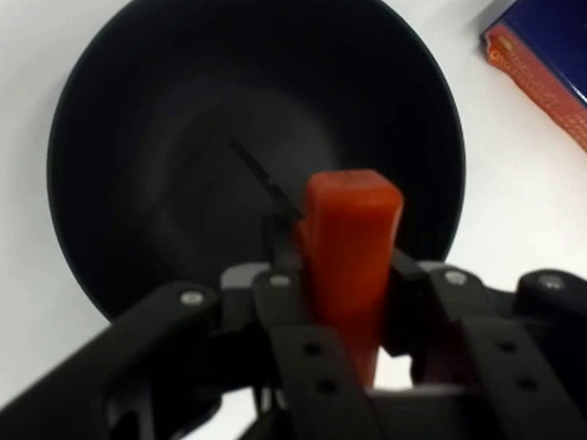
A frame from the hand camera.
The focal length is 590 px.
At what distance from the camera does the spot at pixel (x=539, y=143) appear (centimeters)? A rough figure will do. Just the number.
32

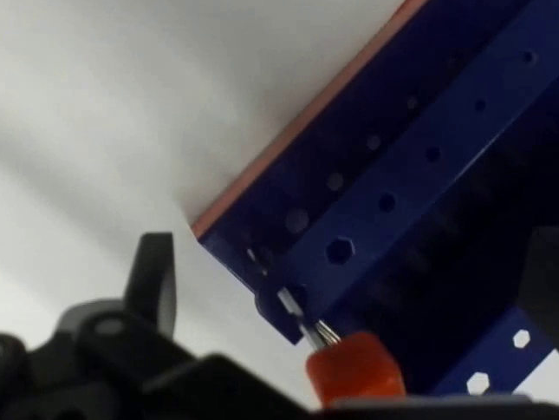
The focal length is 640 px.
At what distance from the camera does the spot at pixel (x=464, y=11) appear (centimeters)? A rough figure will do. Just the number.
24

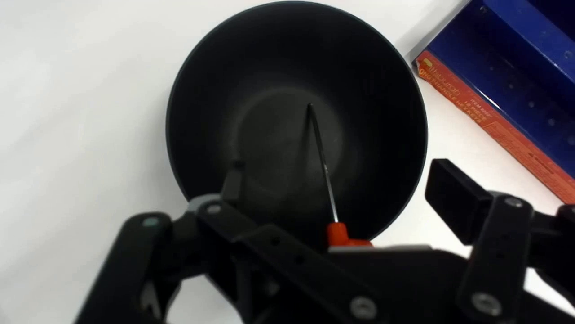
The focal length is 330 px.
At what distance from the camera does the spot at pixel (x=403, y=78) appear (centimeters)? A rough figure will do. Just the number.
24

